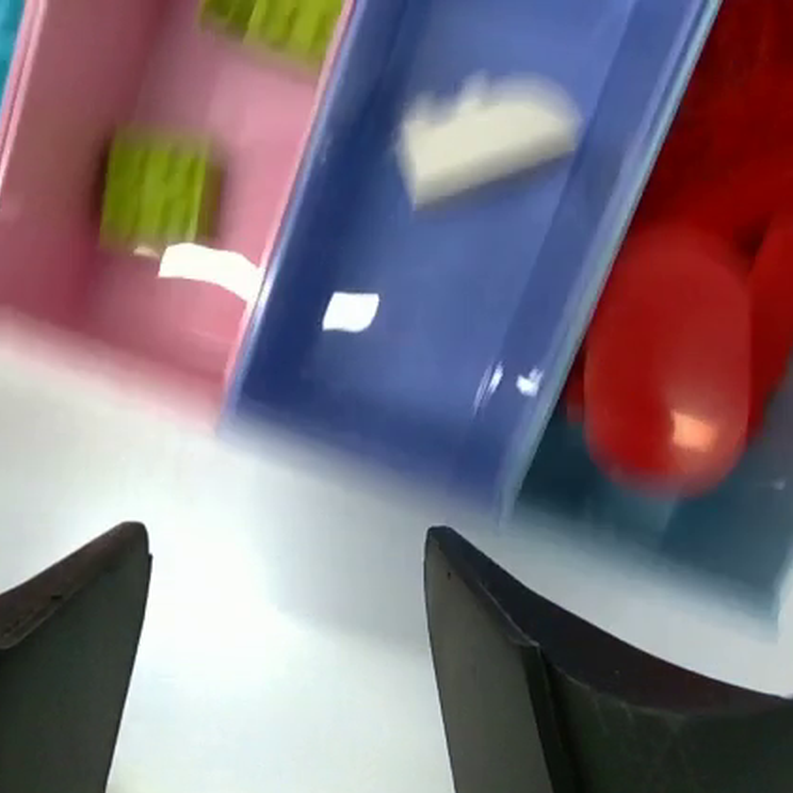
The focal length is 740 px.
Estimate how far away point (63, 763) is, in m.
0.10
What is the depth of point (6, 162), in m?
0.19
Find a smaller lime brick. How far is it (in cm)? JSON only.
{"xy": [164, 178], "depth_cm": 23.3}
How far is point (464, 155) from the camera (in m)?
0.20
